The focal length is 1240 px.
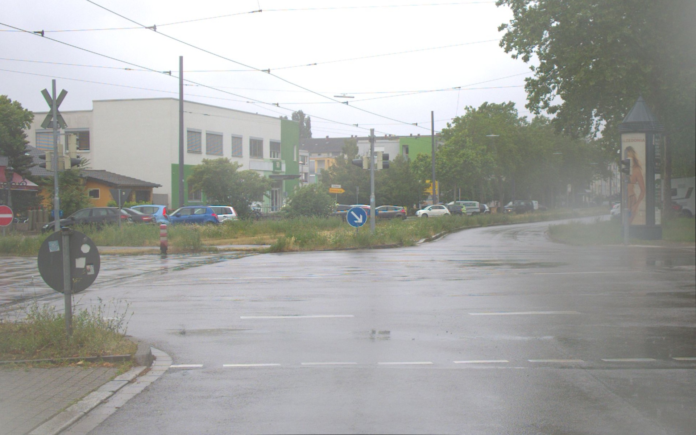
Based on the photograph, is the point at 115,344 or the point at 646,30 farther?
the point at 646,30

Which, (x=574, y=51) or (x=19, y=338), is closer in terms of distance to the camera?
(x=19, y=338)

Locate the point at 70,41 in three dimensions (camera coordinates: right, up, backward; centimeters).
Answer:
(-208, 129, -940)

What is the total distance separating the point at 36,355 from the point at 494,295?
9.08m

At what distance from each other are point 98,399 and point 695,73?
41.7m

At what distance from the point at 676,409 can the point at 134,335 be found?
5519 mm

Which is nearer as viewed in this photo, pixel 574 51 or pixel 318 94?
pixel 318 94

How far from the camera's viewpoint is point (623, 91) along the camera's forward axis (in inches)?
2176

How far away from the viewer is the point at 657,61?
49281 mm

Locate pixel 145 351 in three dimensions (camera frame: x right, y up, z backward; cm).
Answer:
(-182, -125, -1129)

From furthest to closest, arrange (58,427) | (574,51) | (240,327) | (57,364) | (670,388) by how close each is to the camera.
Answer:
1. (574,51)
2. (240,327)
3. (57,364)
4. (670,388)
5. (58,427)

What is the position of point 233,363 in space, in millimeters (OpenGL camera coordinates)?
(-1017, -1360, -11316)

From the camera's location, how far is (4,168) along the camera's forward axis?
66.6 meters

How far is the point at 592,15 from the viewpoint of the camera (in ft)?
161

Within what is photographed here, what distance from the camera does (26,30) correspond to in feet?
30.3

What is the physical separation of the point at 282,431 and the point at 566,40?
48.5m

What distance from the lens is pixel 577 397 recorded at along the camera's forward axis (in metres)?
9.45

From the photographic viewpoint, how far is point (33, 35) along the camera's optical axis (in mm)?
9295

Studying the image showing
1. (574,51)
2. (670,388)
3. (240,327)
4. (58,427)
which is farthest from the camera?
(574,51)

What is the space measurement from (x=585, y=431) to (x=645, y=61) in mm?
42406

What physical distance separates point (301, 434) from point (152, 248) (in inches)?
1112

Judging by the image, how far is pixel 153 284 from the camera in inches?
826

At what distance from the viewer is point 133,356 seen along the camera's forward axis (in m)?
10.9
